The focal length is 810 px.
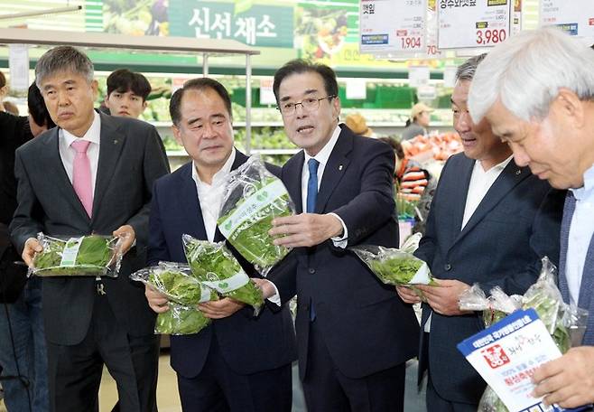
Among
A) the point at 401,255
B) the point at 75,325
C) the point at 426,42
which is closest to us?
the point at 401,255

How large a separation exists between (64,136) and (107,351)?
947mm

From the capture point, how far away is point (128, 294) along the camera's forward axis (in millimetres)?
3430

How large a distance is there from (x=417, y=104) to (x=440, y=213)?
865 cm

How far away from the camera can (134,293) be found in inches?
136

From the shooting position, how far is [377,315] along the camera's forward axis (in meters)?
2.94

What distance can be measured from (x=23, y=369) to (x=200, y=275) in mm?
2223

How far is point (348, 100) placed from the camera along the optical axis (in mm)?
10953

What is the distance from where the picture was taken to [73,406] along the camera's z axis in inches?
137

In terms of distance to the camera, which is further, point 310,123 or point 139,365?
point 139,365

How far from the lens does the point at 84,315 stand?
11.1 ft

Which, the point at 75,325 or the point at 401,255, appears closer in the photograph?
the point at 401,255

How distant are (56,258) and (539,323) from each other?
6.69 feet

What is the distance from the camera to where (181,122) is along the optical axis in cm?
305

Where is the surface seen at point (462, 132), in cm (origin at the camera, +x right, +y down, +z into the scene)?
(53, -23, 257)

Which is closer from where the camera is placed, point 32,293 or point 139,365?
point 139,365

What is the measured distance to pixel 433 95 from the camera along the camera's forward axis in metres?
10.1

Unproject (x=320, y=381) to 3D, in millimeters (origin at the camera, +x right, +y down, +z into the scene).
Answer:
(86, 653, 3000)

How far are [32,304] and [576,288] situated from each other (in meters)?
3.21

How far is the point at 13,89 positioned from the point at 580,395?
6286 millimetres

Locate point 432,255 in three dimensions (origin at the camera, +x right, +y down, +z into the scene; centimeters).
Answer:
(47, 17, 278)

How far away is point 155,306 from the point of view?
2.96 metres

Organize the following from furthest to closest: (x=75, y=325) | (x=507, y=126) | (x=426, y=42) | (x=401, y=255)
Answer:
(x=426, y=42)
(x=75, y=325)
(x=401, y=255)
(x=507, y=126)
